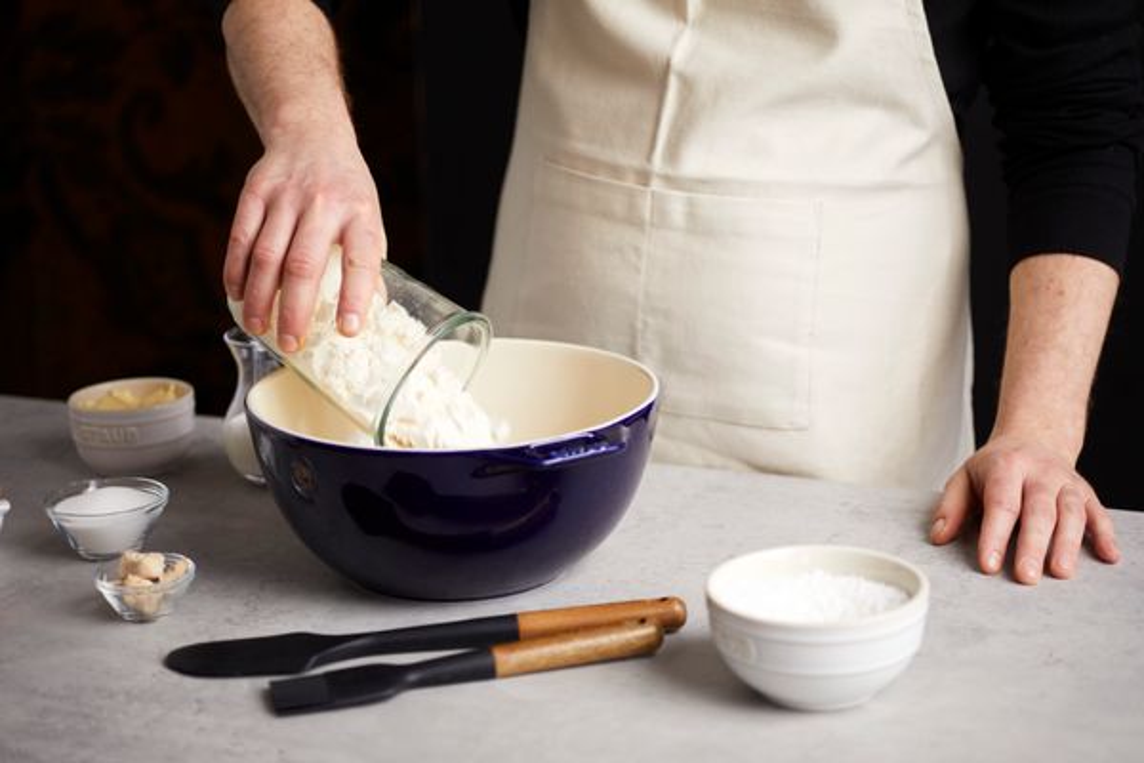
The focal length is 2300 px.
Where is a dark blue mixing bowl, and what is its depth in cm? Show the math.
Location: (466, 489)
Opposite edges: (279, 504), (649, 447)
Size in pixels = √((649 − 279)² + (504 − 447)²) = 374 px
Actual size ≈ 22.4 cm
Distance from the camera = focal length × actual size / size in pixels = 2300 × 22.4 / 374 = 137.8 cm
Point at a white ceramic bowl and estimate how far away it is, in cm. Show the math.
Location: (815, 645)
Opposite edges: (712, 622), (921, 634)
Size in pixels = √((921 − 712)² + (634 − 622)²) = 209 px
Actual size ≈ 11.4 cm
Distance from the camera = focal length × actual size / size in pixels = 2300 × 11.4 / 209 = 125.5 cm
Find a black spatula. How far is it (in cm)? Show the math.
Location: (408, 639)
Opposite edges: (164, 662), (683, 609)
Size in pixels = √((683 − 164)² + (662 − 609)²) = 522 px
Actual size ≈ 30.3 cm
Distance from the camera = focal length × actual size / size in pixels = 2300 × 30.3 / 522 = 133.5 cm
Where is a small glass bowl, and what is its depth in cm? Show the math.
Location: (107, 517)
Opposite edges: (52, 523), (164, 506)
Size in pixels = √((164 − 52)² + (523 − 506)²) = 113 px
Actual size ≈ 7.3 cm
Distance from the camera = focal length × actual size / size in pixels = 2300 × 7.3 / 113 = 148.6 cm
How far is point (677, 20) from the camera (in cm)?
175.7
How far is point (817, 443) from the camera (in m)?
1.77
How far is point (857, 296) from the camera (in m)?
1.77
